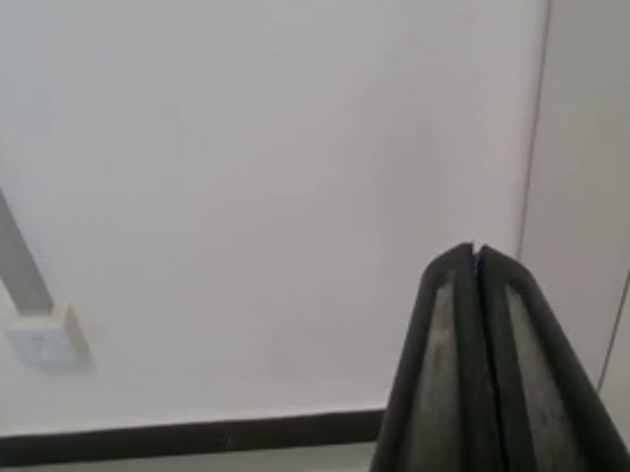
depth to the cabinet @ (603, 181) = 23.9 inches
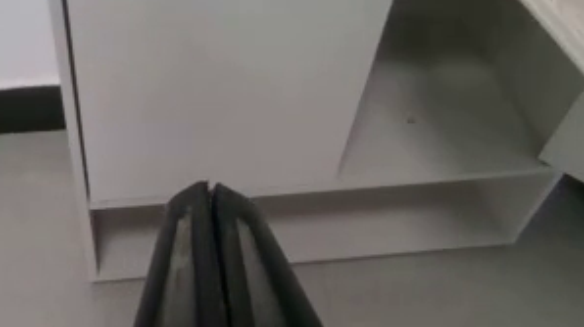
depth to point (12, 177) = 32.5 inches
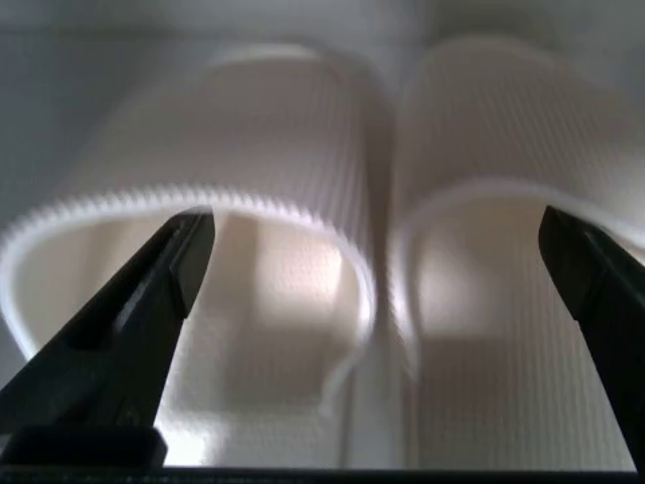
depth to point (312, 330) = 5.6 inches
